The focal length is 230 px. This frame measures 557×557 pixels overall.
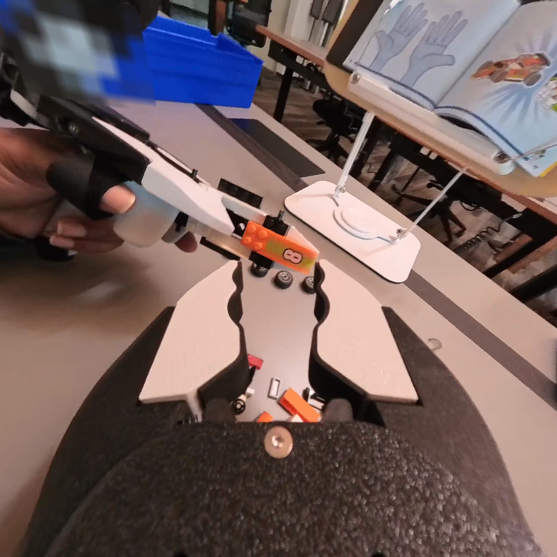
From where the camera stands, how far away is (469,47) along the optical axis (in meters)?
0.238

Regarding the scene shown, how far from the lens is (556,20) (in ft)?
0.662

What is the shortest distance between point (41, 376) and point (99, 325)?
45 mm

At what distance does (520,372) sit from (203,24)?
6.323 metres

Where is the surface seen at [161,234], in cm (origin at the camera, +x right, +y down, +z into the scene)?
(-7.5, -2.8, 15.0)

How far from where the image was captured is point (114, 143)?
119 mm

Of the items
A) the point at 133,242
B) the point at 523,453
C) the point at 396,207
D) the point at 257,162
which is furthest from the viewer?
the point at 396,207

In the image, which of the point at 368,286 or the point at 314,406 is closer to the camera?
the point at 314,406

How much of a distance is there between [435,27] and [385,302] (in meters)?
0.308

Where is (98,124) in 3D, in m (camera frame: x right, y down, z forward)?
(-0.094, -0.080, 0.122)

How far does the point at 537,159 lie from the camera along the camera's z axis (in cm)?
22.4

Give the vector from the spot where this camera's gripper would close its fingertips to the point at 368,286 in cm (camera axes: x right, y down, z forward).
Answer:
(12.3, 2.0, 17.3)

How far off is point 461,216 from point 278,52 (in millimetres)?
2407

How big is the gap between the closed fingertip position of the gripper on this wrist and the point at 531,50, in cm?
30.7

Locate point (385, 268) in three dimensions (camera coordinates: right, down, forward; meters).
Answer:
(0.159, -0.015, 0.349)

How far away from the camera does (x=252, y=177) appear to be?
410 mm

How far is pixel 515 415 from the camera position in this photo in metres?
0.254

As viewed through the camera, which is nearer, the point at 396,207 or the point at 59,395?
the point at 59,395

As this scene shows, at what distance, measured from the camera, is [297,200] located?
1.303 ft

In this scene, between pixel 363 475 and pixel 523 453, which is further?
pixel 523 453

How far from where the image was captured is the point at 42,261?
0.211 metres

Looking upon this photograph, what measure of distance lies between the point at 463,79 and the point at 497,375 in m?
0.334

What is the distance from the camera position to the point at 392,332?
8.1 cm

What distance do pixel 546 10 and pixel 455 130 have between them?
10.3 centimetres

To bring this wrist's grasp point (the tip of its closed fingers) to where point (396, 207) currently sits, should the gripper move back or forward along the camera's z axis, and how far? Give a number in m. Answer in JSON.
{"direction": "forward", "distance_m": 2.076}

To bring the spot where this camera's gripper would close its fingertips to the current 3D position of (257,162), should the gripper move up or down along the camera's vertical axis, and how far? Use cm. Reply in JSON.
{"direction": "up", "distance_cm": 21.5}

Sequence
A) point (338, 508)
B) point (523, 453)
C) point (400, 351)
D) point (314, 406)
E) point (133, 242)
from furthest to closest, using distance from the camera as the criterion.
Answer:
point (523, 453) → point (314, 406) → point (133, 242) → point (400, 351) → point (338, 508)
